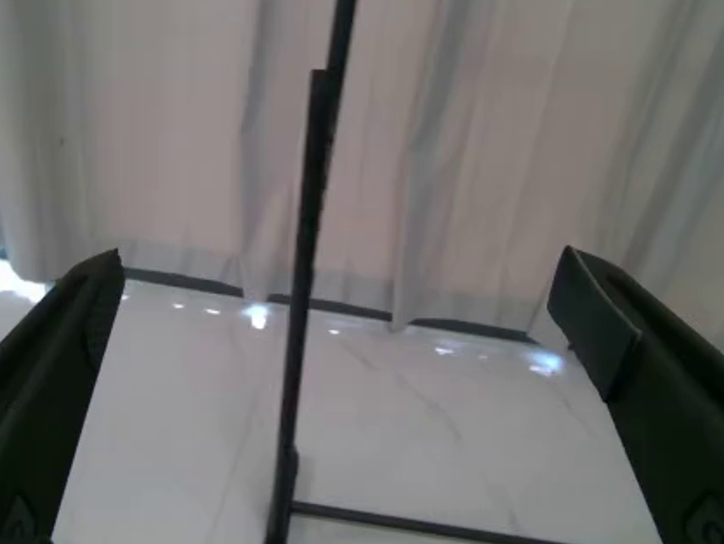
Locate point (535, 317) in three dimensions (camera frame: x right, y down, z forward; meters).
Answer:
(0.442, 0.119, 1.514)

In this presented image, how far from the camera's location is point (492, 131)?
1.358 m

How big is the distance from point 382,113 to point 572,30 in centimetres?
42.5

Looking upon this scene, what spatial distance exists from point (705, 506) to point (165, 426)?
106.6 centimetres

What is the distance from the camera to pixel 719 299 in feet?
4.923

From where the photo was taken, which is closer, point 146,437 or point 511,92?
point 146,437

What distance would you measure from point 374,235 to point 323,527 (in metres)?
0.758

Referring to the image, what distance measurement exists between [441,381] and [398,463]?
0.302 m

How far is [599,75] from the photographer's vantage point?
1.293 metres

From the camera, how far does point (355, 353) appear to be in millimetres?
1399

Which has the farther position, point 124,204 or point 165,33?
point 124,204

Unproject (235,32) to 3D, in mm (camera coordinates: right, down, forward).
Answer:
(-281, -530, 1227)

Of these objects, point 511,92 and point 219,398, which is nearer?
point 219,398

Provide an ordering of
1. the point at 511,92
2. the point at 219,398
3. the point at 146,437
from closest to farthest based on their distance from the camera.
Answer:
the point at 146,437 → the point at 219,398 → the point at 511,92

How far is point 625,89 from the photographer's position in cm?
129.7

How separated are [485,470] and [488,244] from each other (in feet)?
1.935

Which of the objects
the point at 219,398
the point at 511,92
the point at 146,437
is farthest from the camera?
the point at 511,92

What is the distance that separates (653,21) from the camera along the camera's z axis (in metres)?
1.233

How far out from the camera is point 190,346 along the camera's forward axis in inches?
51.37

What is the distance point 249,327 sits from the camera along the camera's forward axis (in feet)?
4.617

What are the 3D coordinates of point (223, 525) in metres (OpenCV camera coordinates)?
(-0.231, 0.422, 0.903)

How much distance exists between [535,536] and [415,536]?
0.721 ft

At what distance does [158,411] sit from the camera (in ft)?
3.615
